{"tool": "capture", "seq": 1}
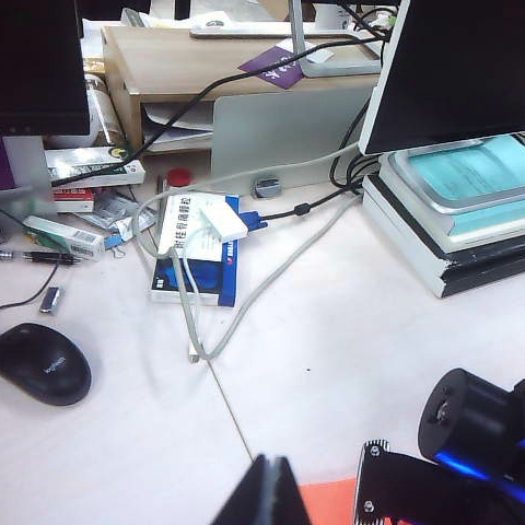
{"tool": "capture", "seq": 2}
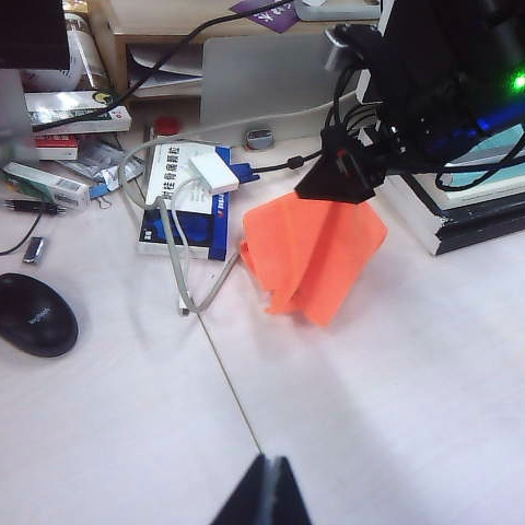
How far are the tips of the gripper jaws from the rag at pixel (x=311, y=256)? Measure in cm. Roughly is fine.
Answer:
44 centimetres
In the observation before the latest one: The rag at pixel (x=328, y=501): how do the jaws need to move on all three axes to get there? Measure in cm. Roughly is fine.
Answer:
right 1 centimetre; down 33 centimetres; forward 23 centimetres
